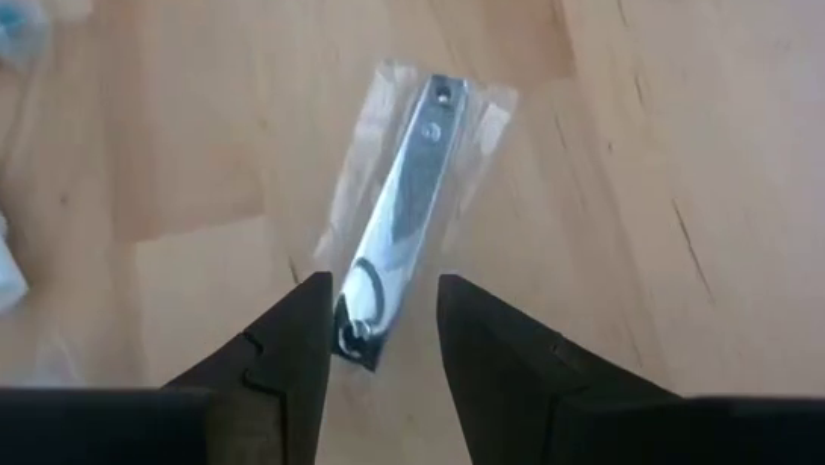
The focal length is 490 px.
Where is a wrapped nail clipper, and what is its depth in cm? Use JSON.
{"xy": [400, 200], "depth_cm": 12.3}
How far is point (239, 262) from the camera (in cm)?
13.4
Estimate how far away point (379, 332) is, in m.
0.12
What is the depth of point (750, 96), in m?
0.12
